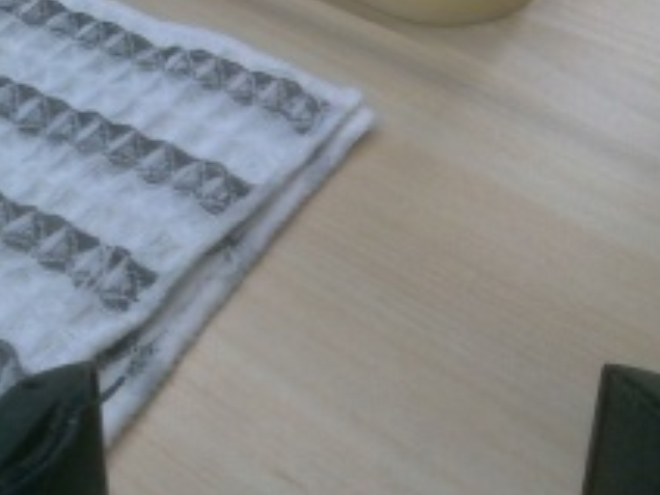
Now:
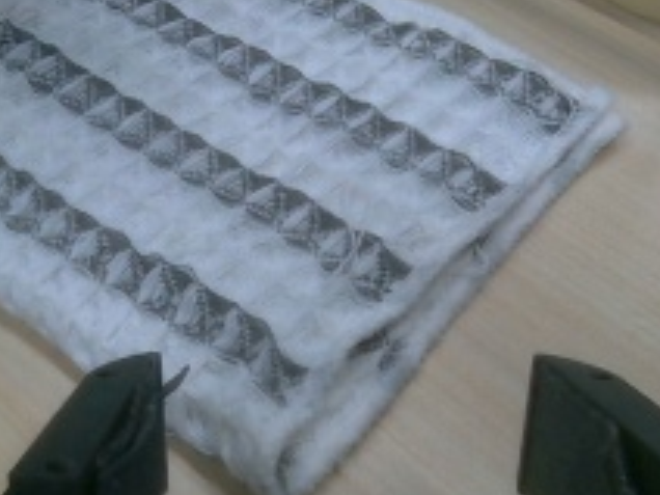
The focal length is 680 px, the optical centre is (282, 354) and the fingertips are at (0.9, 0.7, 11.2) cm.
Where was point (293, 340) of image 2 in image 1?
[38, 357]
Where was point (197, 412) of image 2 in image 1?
out of view
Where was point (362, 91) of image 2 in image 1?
[125, 115]
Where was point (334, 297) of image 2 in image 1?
[82, 312]
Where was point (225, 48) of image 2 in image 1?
out of view
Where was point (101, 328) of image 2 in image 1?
out of view
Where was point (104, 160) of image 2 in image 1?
out of view
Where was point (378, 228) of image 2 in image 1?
[128, 242]
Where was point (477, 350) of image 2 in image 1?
[232, 346]
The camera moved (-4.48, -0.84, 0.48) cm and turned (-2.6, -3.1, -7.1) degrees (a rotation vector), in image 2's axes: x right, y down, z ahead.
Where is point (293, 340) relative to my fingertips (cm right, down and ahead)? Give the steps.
Match in image 1: (38, 357)
Lens distortion: small
With the camera's turn undone = (38, 357) rotated by (2.6, 3.1, 7.1) degrees = (82, 299)
Shift in x = 82 - 293 = -211 px
Pixels from centre = 82 - 282 = -200 px
Depth = (focal length · move right - pixels from centre · move ahead) / shift = (680 · (-4.48) - (-200) · 0.48) / (-211) = (-3046.4 - (-96)) / (-211) = -2950.4 / (-211) = 14.0 cm
Right of the camera = (x - centre x) · depth / focal length = (293 - 282) · 14.0 / 680 = 0.2 cm
Down from the camera = (y - centre y) · depth / focal length = (340 - 354) · 14.0 / 680 = -0.3 cm
Offset = (right, down, depth) - fingertips = (0.2, -0.3, 14.0) - (0.9, 0.7, 11.2) = (-0.7, -1.0, 2.8) cm
If I closed now, would that point be between the fingertips? no
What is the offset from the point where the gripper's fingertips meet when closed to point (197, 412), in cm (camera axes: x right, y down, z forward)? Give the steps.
Match in image 1: out of view, so can't triangulate
Depth ≈ 13.3 cm
Right of the camera = (x - centre x) · depth / focal length = (197 - 282) · 13.3 / 680 = -1.7 cm
Down from the camera = (y - centre y) · depth / focal length = (412 - 354) · 13.3 / 680 = 1.1 cm
Offset = (right, down, depth) - fingertips = (-1.7, 1.1, 13.3) - (0.9, 0.7, 11.2) = (-2.6, 0.4, 2.1) cm
If I closed now, would that point be between the fingertips? no
